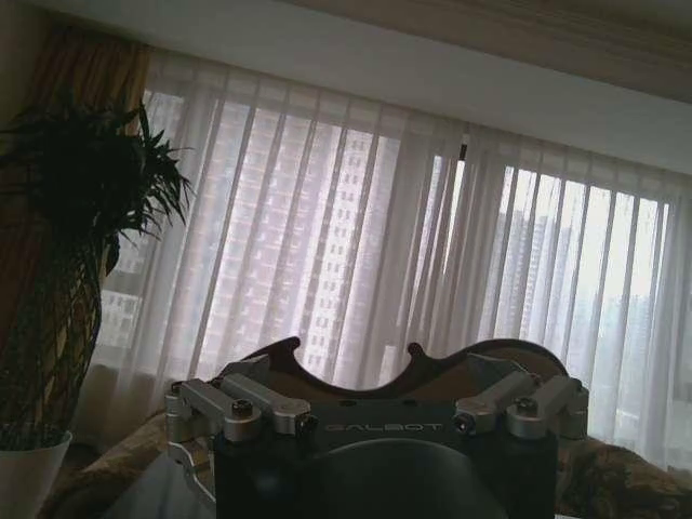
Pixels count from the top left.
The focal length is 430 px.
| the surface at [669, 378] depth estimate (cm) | 271 |
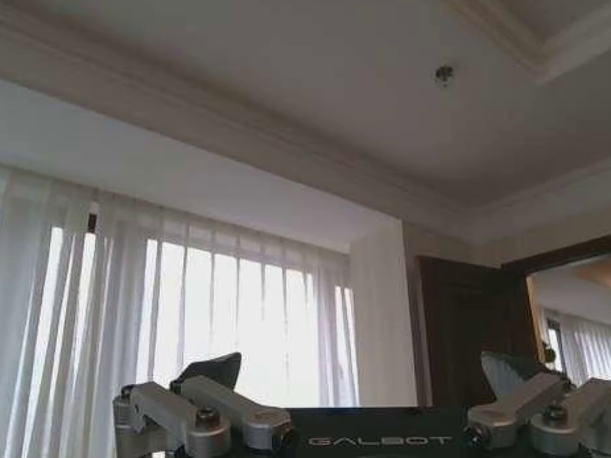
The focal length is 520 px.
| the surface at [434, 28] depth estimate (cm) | 178 |
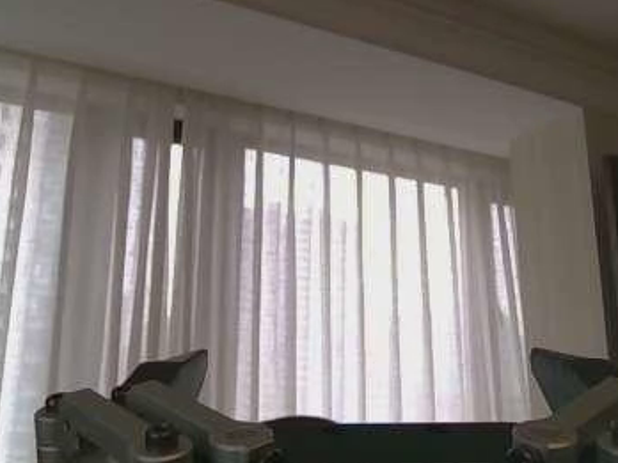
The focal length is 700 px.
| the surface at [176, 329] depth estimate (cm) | 266 |
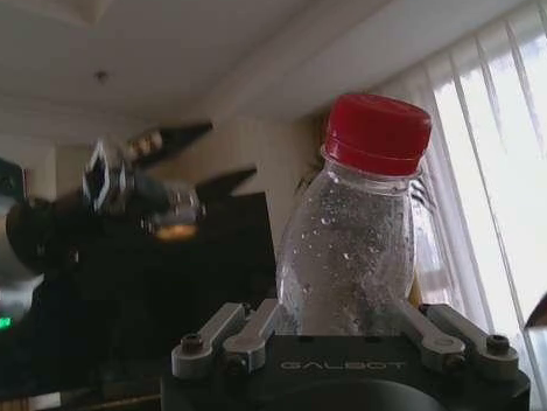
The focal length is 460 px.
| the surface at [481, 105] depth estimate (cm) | 261 |
